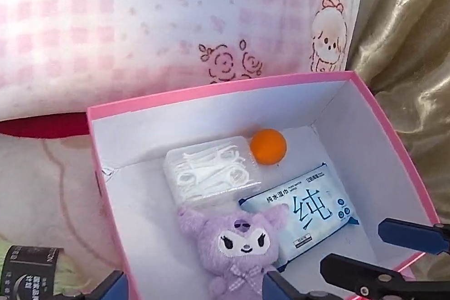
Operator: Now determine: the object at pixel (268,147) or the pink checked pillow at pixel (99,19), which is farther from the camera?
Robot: the object at pixel (268,147)
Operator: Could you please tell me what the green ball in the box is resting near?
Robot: The ball is actually orange, and it's near the clear container of white items.
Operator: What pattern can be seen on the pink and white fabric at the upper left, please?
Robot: A checked pattern
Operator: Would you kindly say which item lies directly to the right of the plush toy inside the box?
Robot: The wipes packet
